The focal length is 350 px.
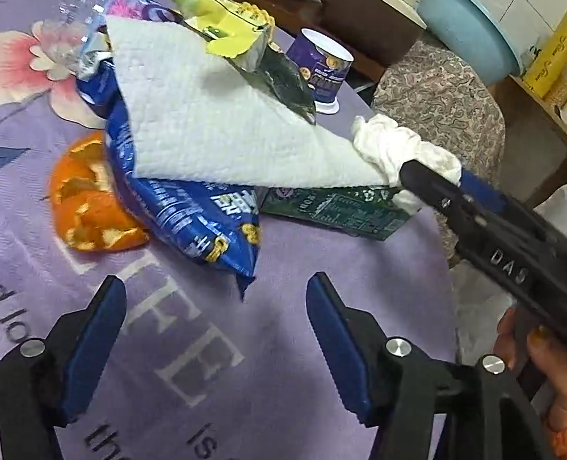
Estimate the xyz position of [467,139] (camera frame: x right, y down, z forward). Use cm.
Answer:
(44.2, -19.3, 72.0)

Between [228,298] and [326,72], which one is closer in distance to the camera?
[228,298]

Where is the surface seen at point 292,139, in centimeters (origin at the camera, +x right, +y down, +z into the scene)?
(0.5, -4.3, 16.6)

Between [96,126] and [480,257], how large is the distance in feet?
0.739

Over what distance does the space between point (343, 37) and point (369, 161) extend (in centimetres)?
55.3

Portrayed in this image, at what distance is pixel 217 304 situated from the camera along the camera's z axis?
0.536 ft

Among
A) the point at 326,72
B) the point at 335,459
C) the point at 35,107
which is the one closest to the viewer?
the point at 335,459

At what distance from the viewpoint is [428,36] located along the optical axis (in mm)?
739

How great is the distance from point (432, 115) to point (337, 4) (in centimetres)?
31.4

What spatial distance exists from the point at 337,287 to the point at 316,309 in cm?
10.3

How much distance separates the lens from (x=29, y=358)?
0.062 m

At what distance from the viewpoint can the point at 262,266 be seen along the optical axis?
0.192 meters

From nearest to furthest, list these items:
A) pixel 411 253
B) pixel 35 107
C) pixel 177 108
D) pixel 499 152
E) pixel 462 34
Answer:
pixel 177 108, pixel 35 107, pixel 411 253, pixel 462 34, pixel 499 152

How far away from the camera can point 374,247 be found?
254 mm

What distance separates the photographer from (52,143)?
0.161 m

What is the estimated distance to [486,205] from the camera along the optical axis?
218 mm

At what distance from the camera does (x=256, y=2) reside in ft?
1.931

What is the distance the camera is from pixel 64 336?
2.90 inches

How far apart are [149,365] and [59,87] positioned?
19.1 centimetres

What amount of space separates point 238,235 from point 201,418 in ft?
0.258

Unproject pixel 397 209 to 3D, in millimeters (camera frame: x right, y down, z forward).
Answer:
(78, -13, 229)

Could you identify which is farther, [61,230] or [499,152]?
[499,152]
